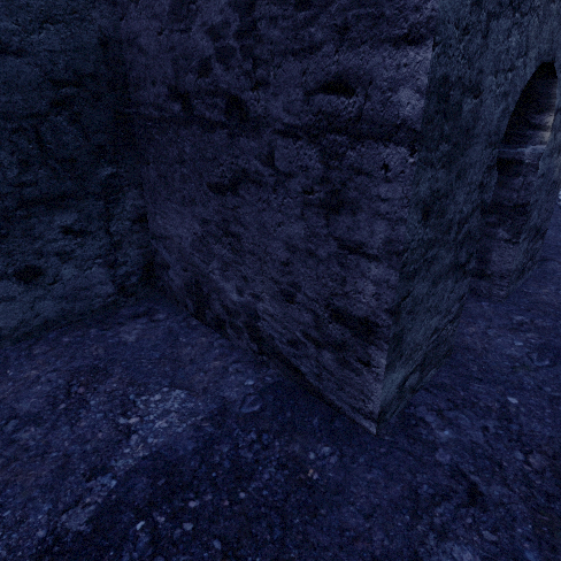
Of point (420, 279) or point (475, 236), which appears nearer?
point (420, 279)

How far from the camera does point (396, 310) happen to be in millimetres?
1868

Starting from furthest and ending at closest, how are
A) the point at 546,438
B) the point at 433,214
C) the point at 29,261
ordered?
the point at 29,261 → the point at 546,438 → the point at 433,214

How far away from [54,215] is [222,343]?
66.9 inches

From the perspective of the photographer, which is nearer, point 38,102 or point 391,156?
point 391,156

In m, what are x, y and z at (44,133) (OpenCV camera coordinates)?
(-1.77, -1.10, 2.56)

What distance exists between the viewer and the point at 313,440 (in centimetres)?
216

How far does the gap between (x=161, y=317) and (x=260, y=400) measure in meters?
1.37

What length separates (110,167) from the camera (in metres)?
2.98

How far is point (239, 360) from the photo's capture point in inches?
110

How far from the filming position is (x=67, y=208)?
2831 mm

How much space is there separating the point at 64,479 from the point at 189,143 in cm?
219

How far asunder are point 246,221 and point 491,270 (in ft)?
8.41

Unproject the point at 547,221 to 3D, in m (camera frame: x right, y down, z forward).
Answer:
(2.79, -0.64, 4.14)

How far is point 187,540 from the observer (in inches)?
64.4

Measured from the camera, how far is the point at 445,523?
5.86 feet

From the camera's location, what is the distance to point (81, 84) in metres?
2.63

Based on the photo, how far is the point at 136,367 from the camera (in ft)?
8.75

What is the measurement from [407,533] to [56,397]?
7.11 feet

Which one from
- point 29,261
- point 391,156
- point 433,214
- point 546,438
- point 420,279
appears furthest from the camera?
point 29,261

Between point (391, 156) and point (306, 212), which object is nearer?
point (391, 156)

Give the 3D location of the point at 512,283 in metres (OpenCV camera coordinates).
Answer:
(2.19, 0.02, 3.75)

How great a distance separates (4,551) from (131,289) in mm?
2238
